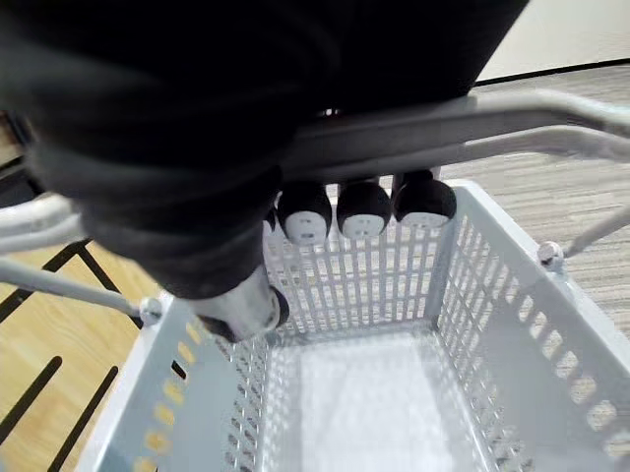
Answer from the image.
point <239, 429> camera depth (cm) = 27.4
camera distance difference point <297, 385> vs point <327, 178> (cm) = 26.2
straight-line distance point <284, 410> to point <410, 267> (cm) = 20.8
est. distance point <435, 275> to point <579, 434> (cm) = 18.2
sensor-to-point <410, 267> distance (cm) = 31.6
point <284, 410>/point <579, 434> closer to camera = point <579, 434>
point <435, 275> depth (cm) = 31.7
